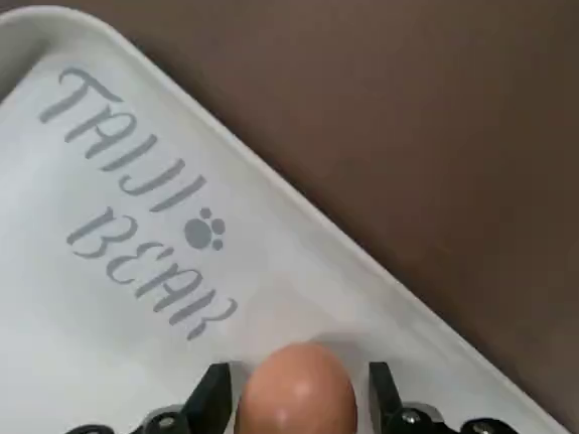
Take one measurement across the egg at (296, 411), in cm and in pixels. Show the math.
Real size ≈ 4.1 cm
Edges: (238, 411), (356, 411)
Size in pixels = 356 − 238 = 118 px
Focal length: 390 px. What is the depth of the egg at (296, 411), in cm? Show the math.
Distance from the camera = focal length × real size ÷ size in pixels = 390 × 4.1 ÷ 118 = 13.6 cm
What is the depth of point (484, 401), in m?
0.168
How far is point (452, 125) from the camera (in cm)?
16.2
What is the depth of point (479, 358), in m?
0.162
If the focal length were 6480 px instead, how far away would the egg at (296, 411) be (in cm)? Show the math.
Distance from the camera = focal length × real size ÷ size in pixels = 6480 × 4.1 ÷ 118 = 225.2 cm
